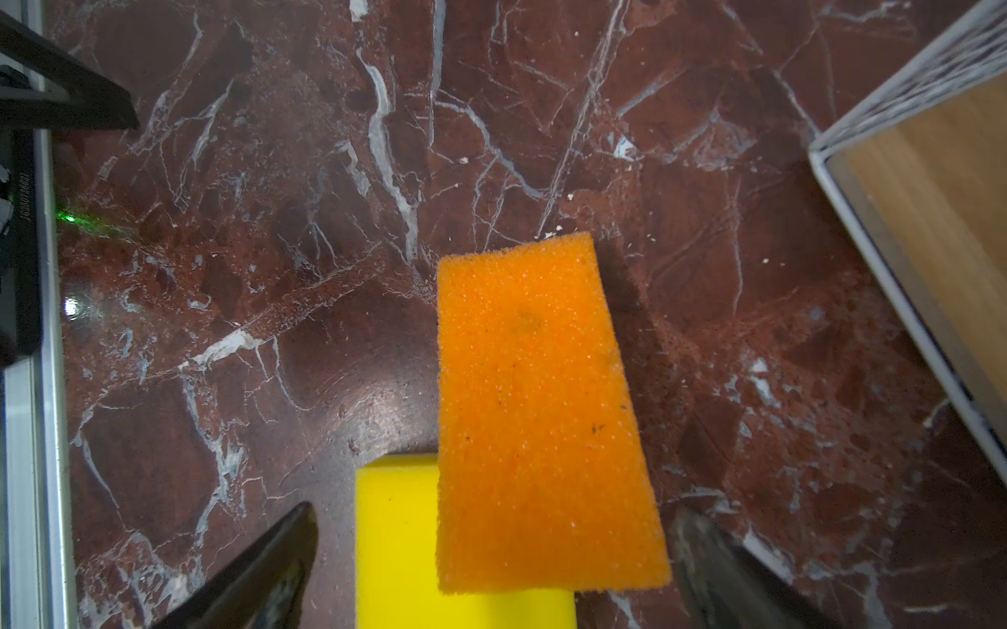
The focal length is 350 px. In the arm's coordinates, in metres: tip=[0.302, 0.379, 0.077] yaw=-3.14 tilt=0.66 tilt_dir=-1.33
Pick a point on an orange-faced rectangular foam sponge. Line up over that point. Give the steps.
Orange-faced rectangular foam sponge: at (547, 509)
Where the gripper would land: (498, 494)
Offset right in the image ~ 0.016 m
Offset up in the image ~ -0.004 m
Image right, in the arm's axes = (cos(yaw), sin(yaw)) = (cos(-3.14), sin(-3.14)) = (-1.000, -0.002)
Image up, in the arm's axes = (-sin(yaw), cos(yaw)) = (0.002, -1.000)
Move = offset right * image right + offset up * image up = 0.016 * (-1.000, -0.002) + (-0.004) * (0.002, -1.000) = (-0.016, 0.004) m
New position = tip + move = (0.302, 0.379) + (-0.016, 0.004) = (0.286, 0.383) m
Distance to move = sqrt((-0.016)**2 + 0.004**2) = 0.016 m
Lined up to begin with (within 0.02 m)? 0.016 < 0.02, so yes
